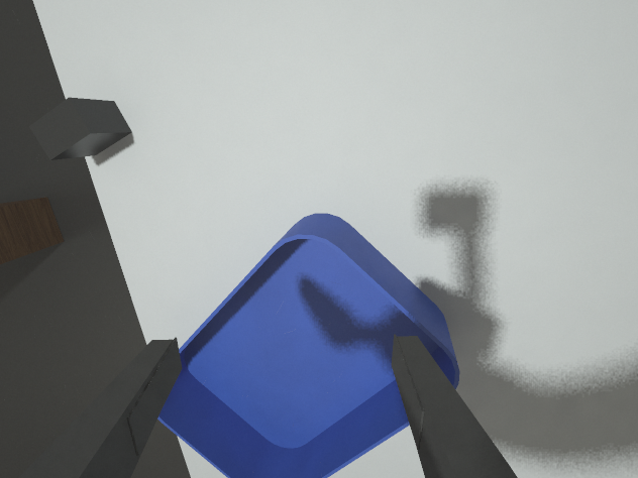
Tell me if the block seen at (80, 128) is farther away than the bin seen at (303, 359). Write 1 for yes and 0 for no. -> 0
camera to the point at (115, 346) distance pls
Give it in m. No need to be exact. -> 1.49
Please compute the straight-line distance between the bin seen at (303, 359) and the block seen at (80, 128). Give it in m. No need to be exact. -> 0.23
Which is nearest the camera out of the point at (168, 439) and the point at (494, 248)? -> point at (494, 248)
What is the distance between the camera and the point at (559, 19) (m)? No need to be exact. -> 0.19
